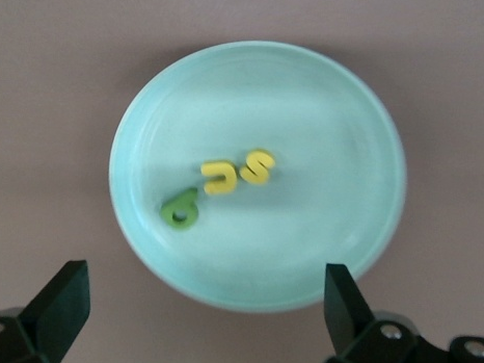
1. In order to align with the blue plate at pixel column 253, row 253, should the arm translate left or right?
Right.
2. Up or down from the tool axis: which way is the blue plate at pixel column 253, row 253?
Down.
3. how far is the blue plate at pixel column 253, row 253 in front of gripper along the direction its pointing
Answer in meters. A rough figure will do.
~0.14 meters.
